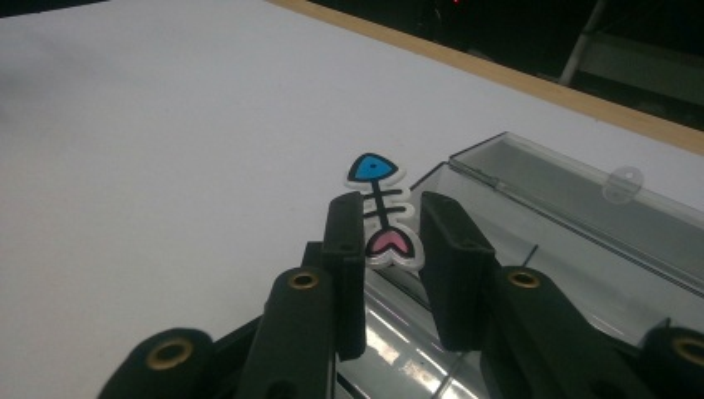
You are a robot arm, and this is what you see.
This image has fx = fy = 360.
Going straight from the fish-bone sticker located at (381,213) to the spot at pixel (532,150) covers 23.4 centimetres.
Going straight from the spot at pixel (269,103) to the spot at pixel (208,27) covers 22.2 centimetres.
Going straight from the spot at pixel (563,55) to the spot at pixel (387,245) covers 204.6 centimetres.
Going straight from the spot at pixel (399,195) to the spot at pixel (484,300) covers 3.5 centimetres.
When the spot at pixel (563,55) and the spot at pixel (387,245) are compared by distance to the camera, the closer is the spot at pixel (387,245).
In camera coordinates, the spot at pixel (208,27) has a depth of 46.3 centimetres.
For the spot at pixel (399,195) versus the spot at pixel (484,300), the deeper object is the spot at pixel (399,195).
The depth of the fish-bone sticker located at (381,213) is 9.4 centimetres.
